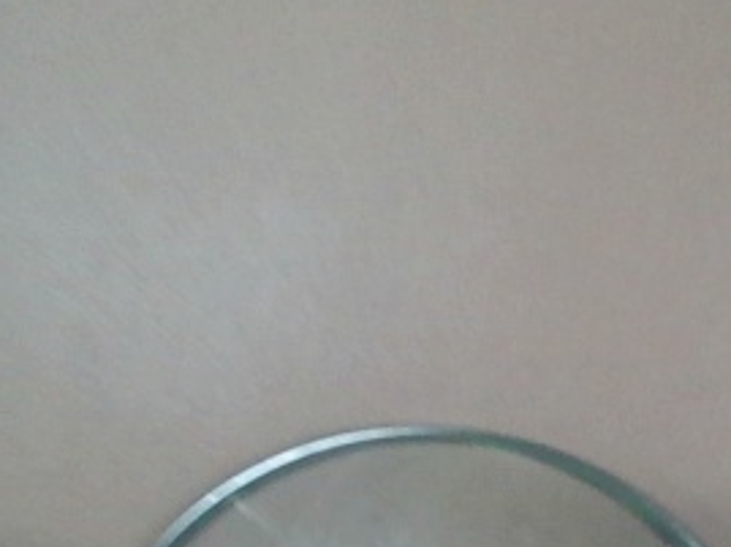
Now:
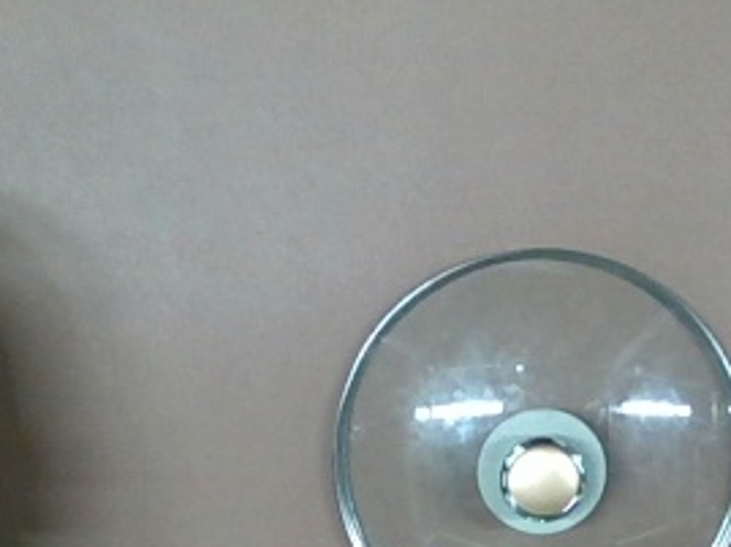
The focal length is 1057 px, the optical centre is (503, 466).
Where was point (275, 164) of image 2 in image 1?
[85, 205]
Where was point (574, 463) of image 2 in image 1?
out of view
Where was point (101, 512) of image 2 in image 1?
out of view
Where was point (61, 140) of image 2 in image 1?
out of view
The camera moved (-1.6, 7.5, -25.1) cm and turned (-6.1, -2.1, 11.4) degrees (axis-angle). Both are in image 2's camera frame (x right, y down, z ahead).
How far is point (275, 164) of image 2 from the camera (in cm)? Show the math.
Same point in image 1: (85, 205)
Lens distortion: small
Without the rotation = (85, 205) rotated by (6.1, 2.1, -11.4) degrees = (63, 174)
Disparity in x = 63 − 275 = -212 px
Pixels from centre = 63 − 503 = -440 px
Depth = (focal length × move right − pixels from centre × move ahead) ÷ disparity = (1057 × (-1.6) − (-440) × (-25.1)) ÷ (-212) = (-1691.2 − 11044) ÷ (-212) = -12735.2 ÷ (-212) = 60.1 cm
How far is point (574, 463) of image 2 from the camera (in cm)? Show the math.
Same point in image 1: out of view, so can't triangulate
Estimated depth ≈ 56.4 cm
